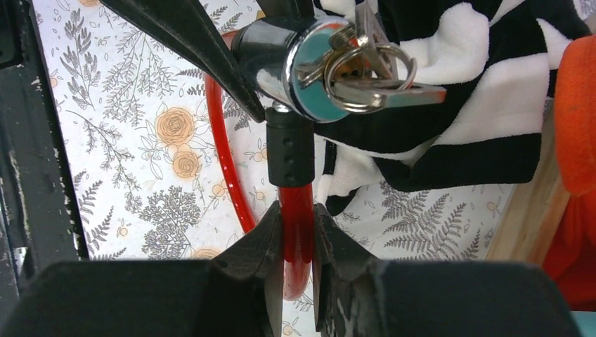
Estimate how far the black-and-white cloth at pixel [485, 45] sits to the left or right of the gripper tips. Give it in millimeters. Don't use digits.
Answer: right one hundred twenty-nine millimetres
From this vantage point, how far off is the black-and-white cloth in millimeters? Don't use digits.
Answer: two hundred nine millimetres
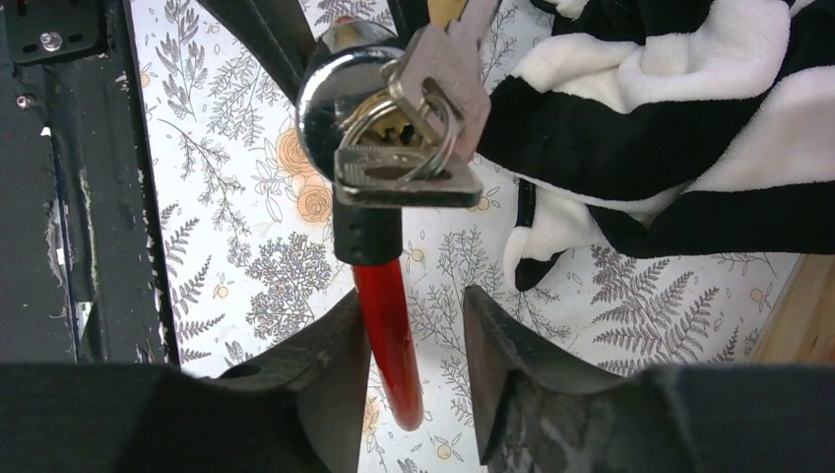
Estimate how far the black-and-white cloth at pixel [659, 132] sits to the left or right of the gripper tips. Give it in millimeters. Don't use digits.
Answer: right one hundred twenty-two millimetres
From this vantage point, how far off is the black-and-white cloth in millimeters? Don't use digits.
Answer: two hundred fifteen millimetres
